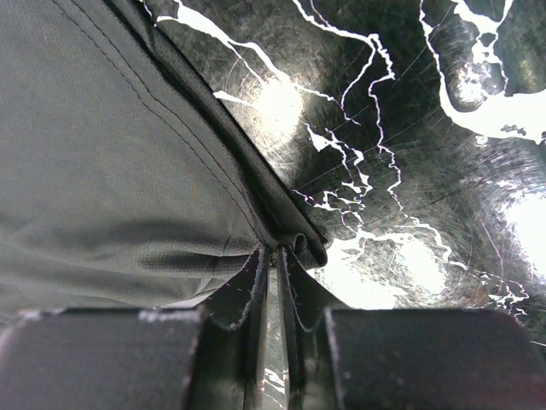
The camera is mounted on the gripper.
| measured depth of the cloth seen at 102,154 | 14.1 cm. |
| point-to-point distance the cloth seen at 102,154–pixel 150,183 | 2.3 cm. |
| depth reading for pixel 182,131 | 12.3 cm. |
| pixel 9,102 camera distance | 13.4 cm. |
